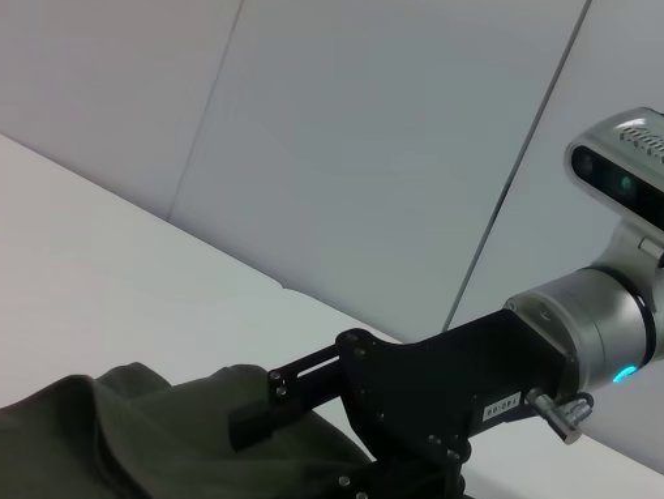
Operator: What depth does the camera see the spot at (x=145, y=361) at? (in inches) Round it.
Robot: 21
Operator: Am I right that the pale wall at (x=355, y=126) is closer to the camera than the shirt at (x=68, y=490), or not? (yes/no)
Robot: No.
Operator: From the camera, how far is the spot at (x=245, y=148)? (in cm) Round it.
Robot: 95
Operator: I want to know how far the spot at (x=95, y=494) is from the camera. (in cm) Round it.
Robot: 35
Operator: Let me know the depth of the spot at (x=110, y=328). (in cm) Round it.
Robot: 57
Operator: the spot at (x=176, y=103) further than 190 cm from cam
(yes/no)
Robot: No.
